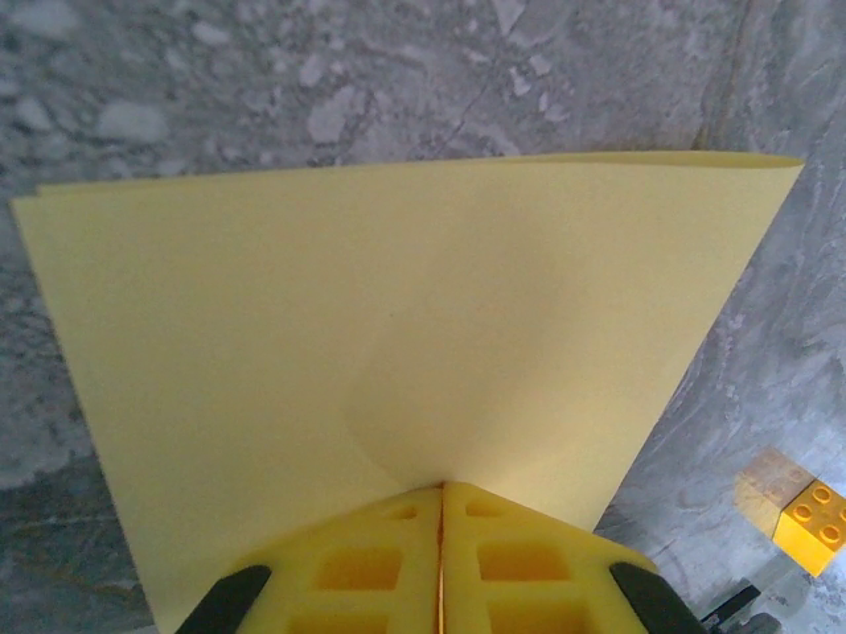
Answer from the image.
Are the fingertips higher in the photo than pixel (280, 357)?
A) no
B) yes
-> A
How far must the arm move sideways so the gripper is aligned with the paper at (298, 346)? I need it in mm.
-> 16 millimeters left.
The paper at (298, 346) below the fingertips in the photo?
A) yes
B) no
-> B
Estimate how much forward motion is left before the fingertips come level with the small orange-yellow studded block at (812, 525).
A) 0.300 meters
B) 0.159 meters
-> B
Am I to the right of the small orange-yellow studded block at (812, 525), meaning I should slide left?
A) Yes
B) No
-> B
